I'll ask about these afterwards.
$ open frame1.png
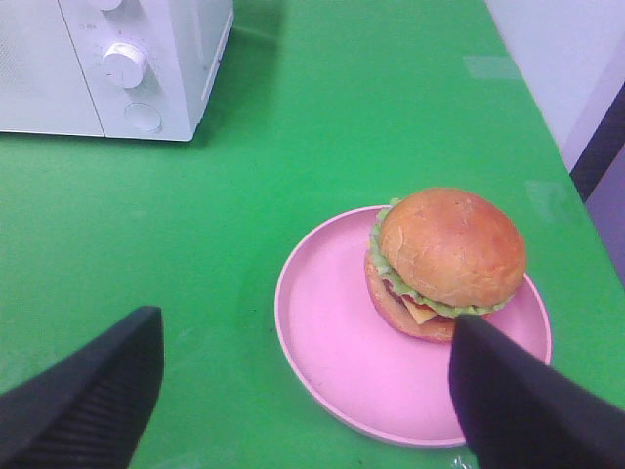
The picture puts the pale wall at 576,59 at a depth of 0.73 m.
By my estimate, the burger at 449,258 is 0.33 m from the camera.
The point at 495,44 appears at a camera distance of 0.68 m.
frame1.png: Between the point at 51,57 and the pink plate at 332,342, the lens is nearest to the pink plate at 332,342.
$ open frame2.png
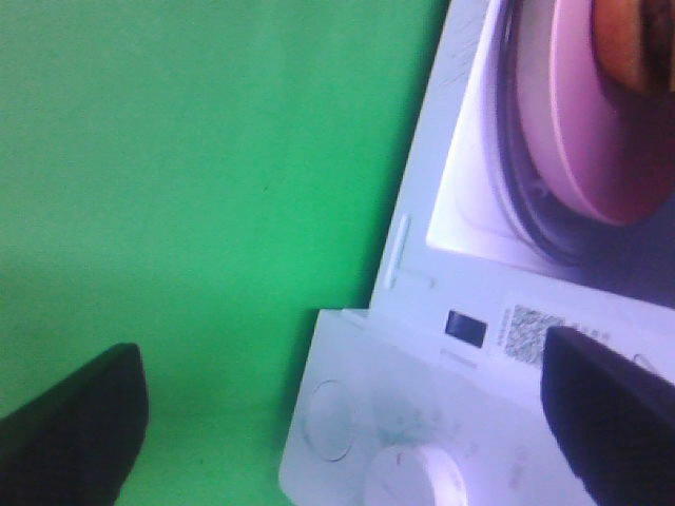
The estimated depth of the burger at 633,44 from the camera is 0.29 m.
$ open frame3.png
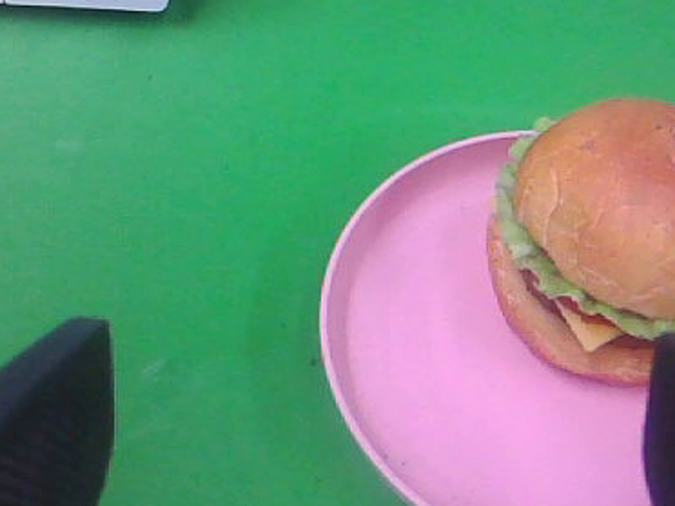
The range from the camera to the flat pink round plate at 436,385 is 0.38 m.
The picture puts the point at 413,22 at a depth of 0.52 m.
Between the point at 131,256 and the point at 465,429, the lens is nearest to the point at 465,429.
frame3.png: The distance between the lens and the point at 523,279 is 0.38 m.
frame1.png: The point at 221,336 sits 0.38 m from the camera.
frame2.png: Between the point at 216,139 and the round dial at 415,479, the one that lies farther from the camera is the point at 216,139.
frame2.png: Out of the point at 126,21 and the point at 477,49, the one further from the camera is the point at 477,49.
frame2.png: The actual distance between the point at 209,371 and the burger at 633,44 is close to 0.28 m.
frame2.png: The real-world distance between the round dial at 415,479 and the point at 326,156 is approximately 0.15 m.
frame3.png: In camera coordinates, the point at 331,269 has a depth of 0.39 m.
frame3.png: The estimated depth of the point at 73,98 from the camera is 0.49 m.
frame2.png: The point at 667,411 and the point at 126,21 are 0.21 m apart.
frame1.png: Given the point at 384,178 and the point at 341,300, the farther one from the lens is the point at 384,178.
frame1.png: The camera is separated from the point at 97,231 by 0.45 m.
